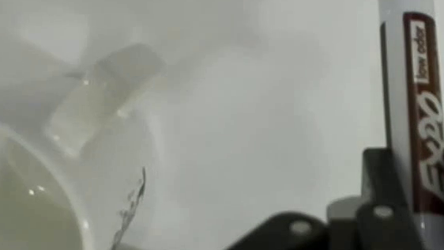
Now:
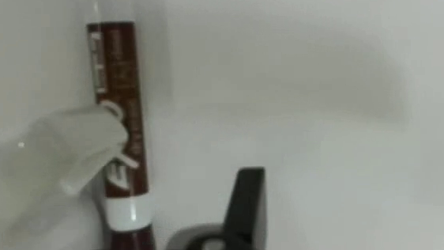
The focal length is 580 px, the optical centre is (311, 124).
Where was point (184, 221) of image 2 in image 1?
[217, 134]
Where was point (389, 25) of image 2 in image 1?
out of view
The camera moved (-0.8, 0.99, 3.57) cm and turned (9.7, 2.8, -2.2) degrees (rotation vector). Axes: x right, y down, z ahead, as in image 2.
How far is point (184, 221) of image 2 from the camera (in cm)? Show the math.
In image 1: (217, 134)
Lens distortion: small
Corrected for the turn = (217, 134) rotated by (-9.7, -2.8, 2.2) degrees = (183, 230)
Parallax in y = 230 - 221 = 9 px, too small to triangulate
Estimated depth ≈ 22.7 cm
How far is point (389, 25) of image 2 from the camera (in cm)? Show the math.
In image 1: out of view, so can't triangulate
Estimated depth ≈ 21.2 cm
